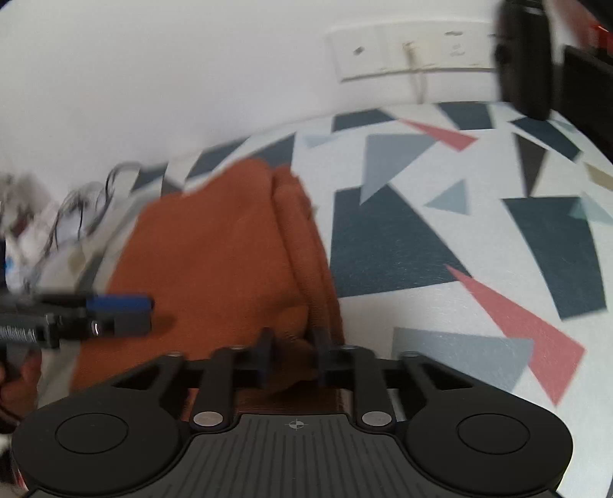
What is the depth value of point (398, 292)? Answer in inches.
That's 8.4 in.
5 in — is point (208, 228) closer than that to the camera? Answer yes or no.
no
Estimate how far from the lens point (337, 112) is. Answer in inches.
Its depth is about 17.8 in.
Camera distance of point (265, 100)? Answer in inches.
Maybe 17.8 in.
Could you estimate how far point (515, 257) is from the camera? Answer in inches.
Somewhere near 7.6 in.
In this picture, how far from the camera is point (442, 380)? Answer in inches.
It's 2.9 in away.
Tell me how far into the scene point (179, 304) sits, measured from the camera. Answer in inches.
8.1 in from the camera.
